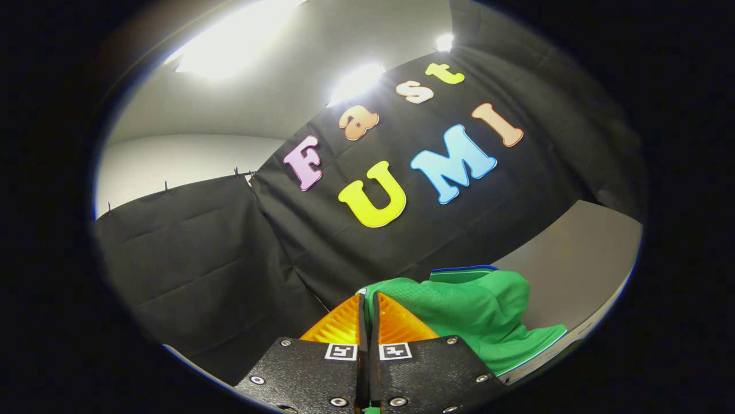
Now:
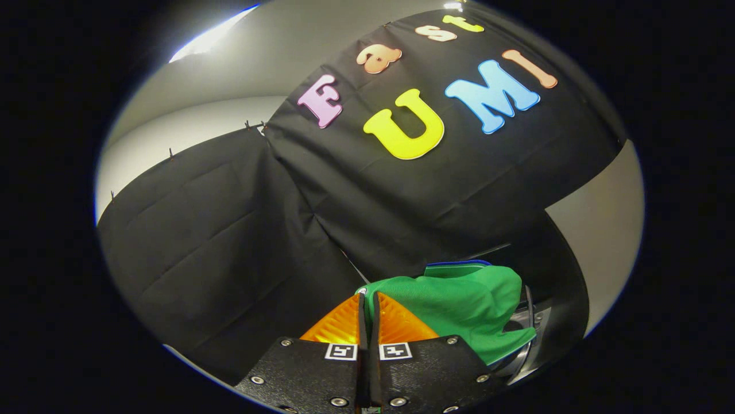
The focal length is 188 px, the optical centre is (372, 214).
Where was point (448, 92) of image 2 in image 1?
[413, 164]
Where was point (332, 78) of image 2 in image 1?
[315, 140]
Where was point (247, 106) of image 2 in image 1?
[239, 145]
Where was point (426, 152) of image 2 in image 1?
[389, 221]
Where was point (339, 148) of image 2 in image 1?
[316, 212]
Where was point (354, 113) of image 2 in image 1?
[331, 181]
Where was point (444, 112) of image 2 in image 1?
[408, 184]
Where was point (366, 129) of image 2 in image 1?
[340, 198]
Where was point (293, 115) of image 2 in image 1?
[279, 172]
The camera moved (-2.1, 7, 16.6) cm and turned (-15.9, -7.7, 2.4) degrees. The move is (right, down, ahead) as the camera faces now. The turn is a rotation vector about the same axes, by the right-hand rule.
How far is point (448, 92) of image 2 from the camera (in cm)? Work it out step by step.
Match in image 1: (413, 164)
Lens distortion: too large to triangulate
Depth ≈ 58.6 cm
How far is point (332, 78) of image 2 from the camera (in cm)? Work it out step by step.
Match in image 1: (315, 140)
Lens distortion: too large to triangulate
Depth ≈ 73.3 cm
